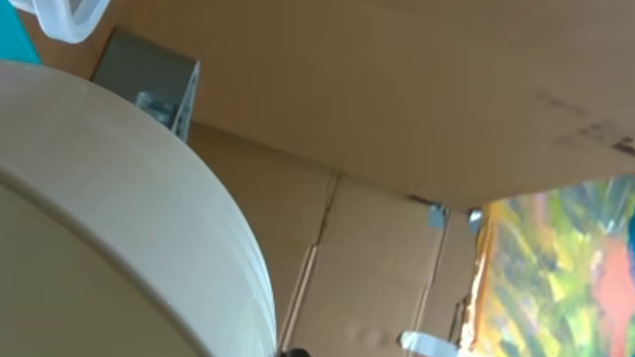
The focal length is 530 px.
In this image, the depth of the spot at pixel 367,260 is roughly 117.3 centimetres.
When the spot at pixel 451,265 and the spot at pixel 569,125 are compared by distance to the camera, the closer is the spot at pixel 569,125.
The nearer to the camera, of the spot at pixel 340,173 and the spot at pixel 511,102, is the spot at pixel 511,102.
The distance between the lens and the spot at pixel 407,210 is 121.0 centimetres.
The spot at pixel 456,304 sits 123.9 centimetres from the camera.
